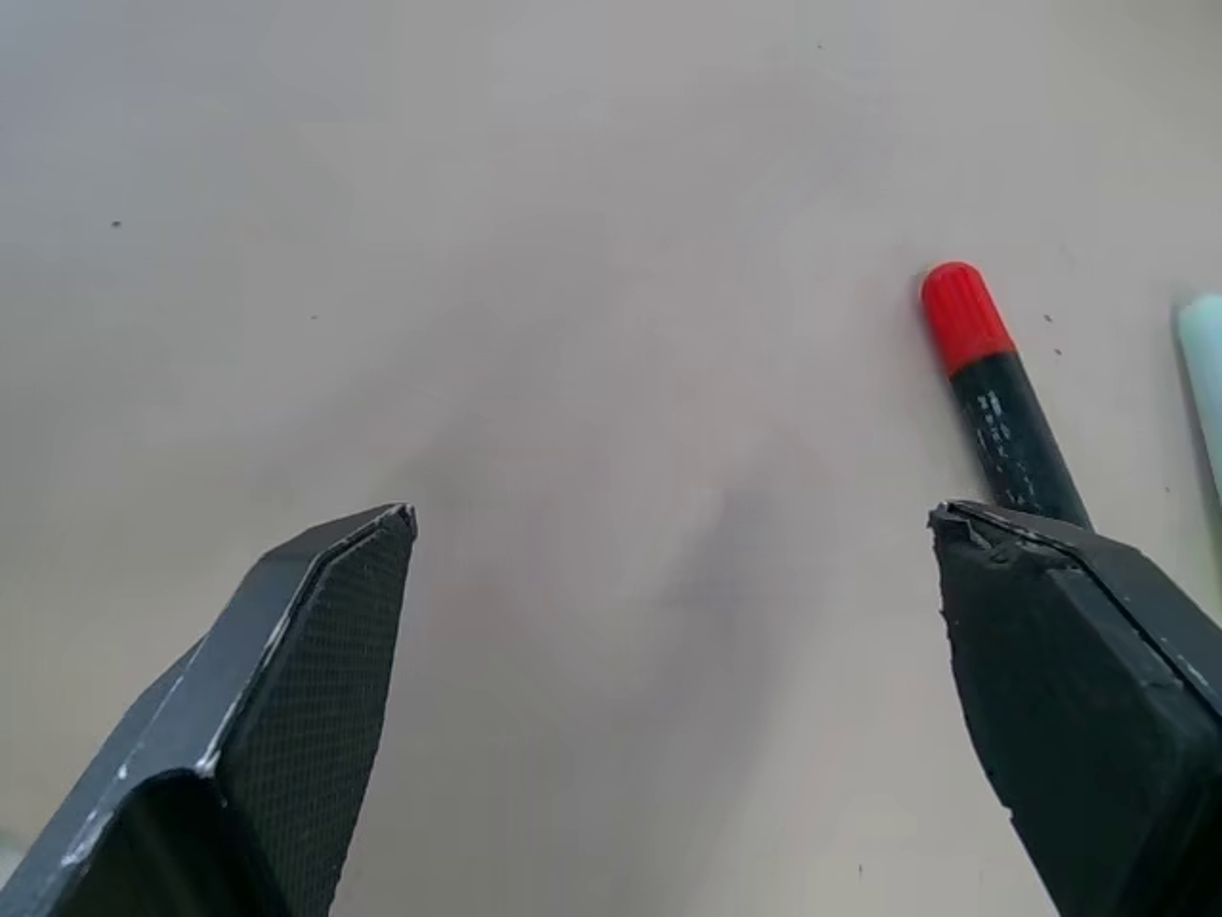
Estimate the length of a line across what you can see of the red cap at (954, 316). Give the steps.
Actual span ≈ 1.7 cm
Endpoints: (930, 326), (994, 302)
Span in the image = sqrt((994 - 930)^2 + (326 - 302)^2) = 68 px
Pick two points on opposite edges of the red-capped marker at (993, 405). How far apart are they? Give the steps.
Actual span ≈ 1.7 cm
Endpoints: (965, 417), (1032, 389)
Span in the image = sqrt((1032 - 965)^2 + (417 - 389)^2) = 73 px
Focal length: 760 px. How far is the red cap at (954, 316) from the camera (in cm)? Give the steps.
Distance from the camera = focal length * actual span / span in the image = 760 * 1.7 / 68 = 19.0 cm
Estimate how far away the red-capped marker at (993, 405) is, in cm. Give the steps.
Distance from the camera = focal length * actual span / span in the image = 760 * 1.7 / 73 = 17.7 cm
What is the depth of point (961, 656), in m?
0.090
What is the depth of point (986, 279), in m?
0.214
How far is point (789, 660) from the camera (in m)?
0.142
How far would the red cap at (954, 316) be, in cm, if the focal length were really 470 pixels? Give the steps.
Distance from the camera = focal length * actual span / span in the image = 470 * 1.7 / 68 = 11.8 cm
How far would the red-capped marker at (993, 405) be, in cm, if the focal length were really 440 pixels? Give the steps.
Distance from the camera = focal length * actual span / span in the image = 440 * 1.7 / 73 = 10.2 cm
